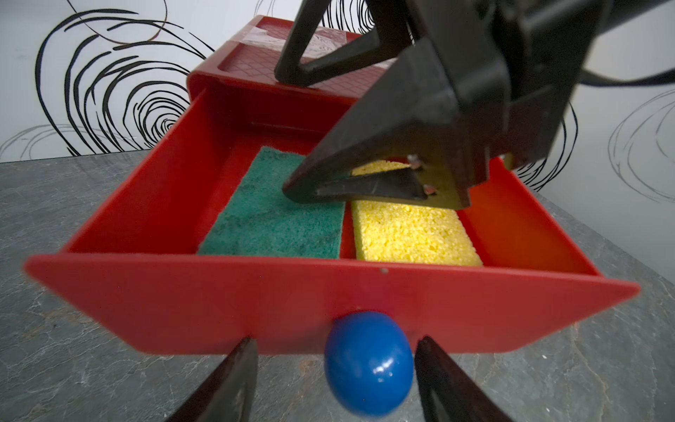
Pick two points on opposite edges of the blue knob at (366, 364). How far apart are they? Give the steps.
Actual size ~ 2.9 cm
Endpoints: (324, 364), (413, 364)
Apparent size = 413 - 324 = 89 px
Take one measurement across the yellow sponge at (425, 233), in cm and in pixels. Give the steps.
Actual size ~ 6.9 cm
Endpoints: (354, 229), (468, 236)
Apparent size = sqrt((468 - 354)**2 + (236 - 229)**2) = 114 px
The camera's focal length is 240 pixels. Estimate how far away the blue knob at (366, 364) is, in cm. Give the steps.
Depth = focal length * actual size / apparent size = 240 * 2.9 / 89 = 7.8 cm
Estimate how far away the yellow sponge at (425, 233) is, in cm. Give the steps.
Depth = focal length * actual size / apparent size = 240 * 6.9 / 114 = 14.5 cm
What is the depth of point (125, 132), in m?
0.442
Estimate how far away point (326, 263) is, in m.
0.069
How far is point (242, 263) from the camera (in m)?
0.067
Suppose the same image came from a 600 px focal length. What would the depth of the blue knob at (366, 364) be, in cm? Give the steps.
Depth = focal length * actual size / apparent size = 600 * 2.9 / 89 = 19.6 cm
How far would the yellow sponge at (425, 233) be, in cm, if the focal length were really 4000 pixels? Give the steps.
Depth = focal length * actual size / apparent size = 4000 * 6.9 / 114 = 242.1 cm
